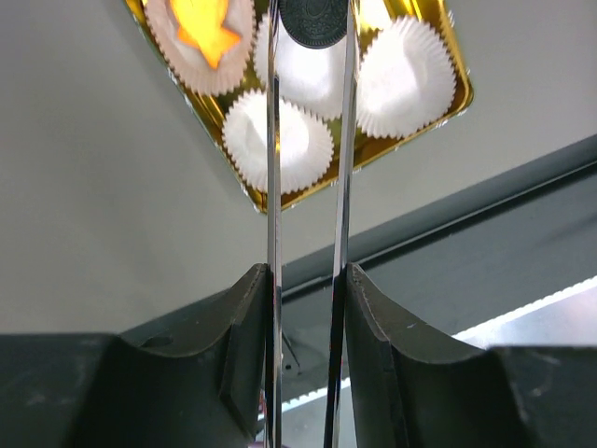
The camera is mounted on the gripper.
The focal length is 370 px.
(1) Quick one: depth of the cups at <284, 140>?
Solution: about 26.3 centimeters
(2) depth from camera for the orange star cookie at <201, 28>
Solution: about 23.9 centimeters
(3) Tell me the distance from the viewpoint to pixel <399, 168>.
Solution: about 31.5 centimeters
